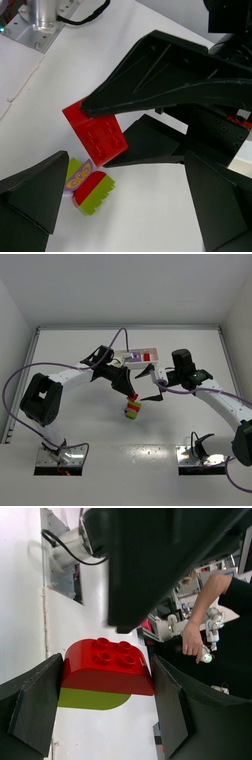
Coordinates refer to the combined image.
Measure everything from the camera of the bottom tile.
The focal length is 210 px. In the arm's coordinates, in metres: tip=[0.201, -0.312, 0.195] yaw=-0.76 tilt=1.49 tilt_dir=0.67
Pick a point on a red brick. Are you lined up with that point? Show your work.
Red brick: at (106, 668)
Spot straight below the gripper: (107, 659)
Gap right in the image ≈ -0.014 m
Gap up in the image ≈ -0.014 m
Image right, in the arm's axes = (cos(yaw), sin(yaw)) = (cos(-0.76), sin(-0.76)) = (0.725, -0.689)
Image up, in the arm's axes = (-sin(yaw), cos(yaw)) = (0.689, 0.725)
Move = gap right × image right + gap up × image up = -0.014 × (0.725, -0.689) + (-0.014) × (0.689, 0.725) = (-0.020, -0.001) m
Goal = tip + move = (0.201, -0.312) + (-0.020, -0.001) = (0.181, -0.313) m
Distance to move = √((-0.020)² + (-0.001)²) = 0.02002 m
Lined up (within 0.02 m)? 0.02002 ≥ 0.02, so no
